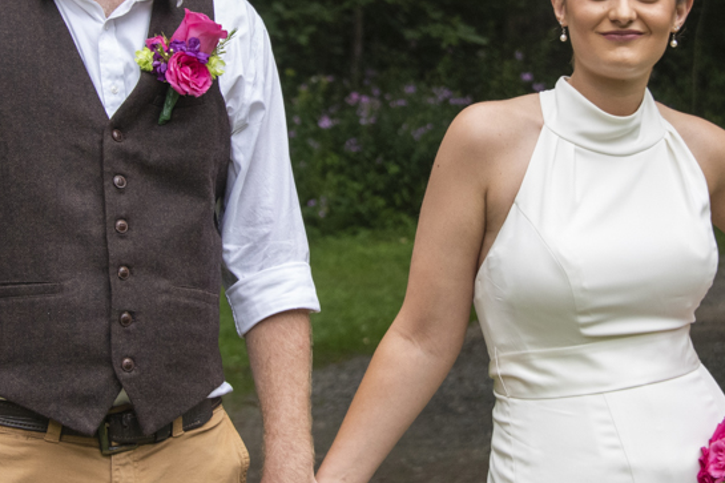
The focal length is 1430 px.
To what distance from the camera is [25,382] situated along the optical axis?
2.45m

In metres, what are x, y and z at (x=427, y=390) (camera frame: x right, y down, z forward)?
(0.14, 0.31, 3.03)

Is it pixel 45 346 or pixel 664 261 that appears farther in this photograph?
pixel 664 261

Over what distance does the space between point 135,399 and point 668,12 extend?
132 centimetres

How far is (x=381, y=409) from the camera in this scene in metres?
2.97

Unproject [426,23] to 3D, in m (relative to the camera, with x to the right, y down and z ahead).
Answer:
(0.81, -2.78, 18.13)

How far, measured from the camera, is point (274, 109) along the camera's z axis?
285 cm

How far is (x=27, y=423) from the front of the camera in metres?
2.48

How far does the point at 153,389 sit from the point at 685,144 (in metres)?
1.31

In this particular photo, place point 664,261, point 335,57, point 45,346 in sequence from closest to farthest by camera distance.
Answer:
point 45,346 < point 664,261 < point 335,57

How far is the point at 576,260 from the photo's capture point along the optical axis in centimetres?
287

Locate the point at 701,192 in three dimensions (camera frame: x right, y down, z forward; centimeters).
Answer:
(72, -11, 306)

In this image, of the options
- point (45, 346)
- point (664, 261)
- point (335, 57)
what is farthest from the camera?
point (335, 57)

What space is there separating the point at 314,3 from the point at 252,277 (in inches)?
546

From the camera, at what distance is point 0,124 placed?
2.45 metres

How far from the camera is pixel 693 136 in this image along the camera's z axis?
10.3ft

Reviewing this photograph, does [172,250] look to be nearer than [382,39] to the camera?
Yes

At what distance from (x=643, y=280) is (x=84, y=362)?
3.75 feet

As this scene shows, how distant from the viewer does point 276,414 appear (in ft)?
8.97

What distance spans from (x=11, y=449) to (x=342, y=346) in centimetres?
740

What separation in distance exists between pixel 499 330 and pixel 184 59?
895 millimetres

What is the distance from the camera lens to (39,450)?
247 centimetres

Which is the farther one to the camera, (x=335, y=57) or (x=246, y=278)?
(x=335, y=57)
